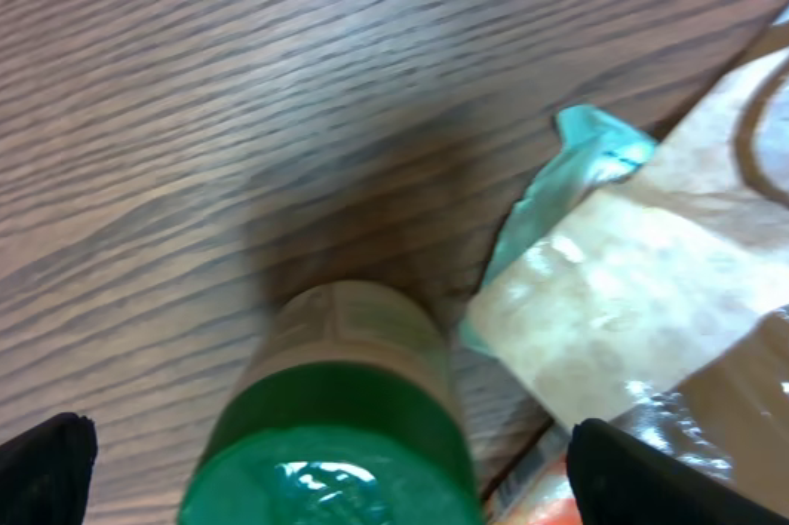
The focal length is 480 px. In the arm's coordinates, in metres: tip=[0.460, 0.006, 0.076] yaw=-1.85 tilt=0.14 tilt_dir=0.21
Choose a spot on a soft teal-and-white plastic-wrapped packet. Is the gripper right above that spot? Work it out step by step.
Soft teal-and-white plastic-wrapped packet: pixel (607, 149)
Where the gripper would land: (340, 441)
Error right in the image ≈ 0.073 m
Error up in the image ≈ 0.052 m
Image right, in the arm's axes = (cos(yaw), sin(yaw)) = (cos(-1.85), sin(-1.85)) = (-0.276, -0.961)
Image up, in the arm's axes = (-sin(yaw), cos(yaw)) = (0.961, -0.276)
Move = error right * image right + error up * image up = 0.073 * (-0.276, -0.961) + 0.052 * (0.961, -0.276) = (0.030, -0.085) m
New position = tip + move = (0.460, 0.006) + (0.030, -0.085) = (0.490, -0.079) m
Length of the move = sqrt(0.030^2 + (-0.085)^2) = 0.090 m
Lined up (within 0.02 m)? 0.090 >= 0.02, so no
